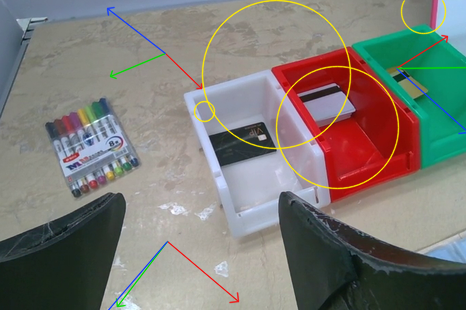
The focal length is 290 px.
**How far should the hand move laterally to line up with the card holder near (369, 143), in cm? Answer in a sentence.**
It comes to 21.8 cm right.

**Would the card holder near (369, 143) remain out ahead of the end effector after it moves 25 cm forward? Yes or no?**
No.

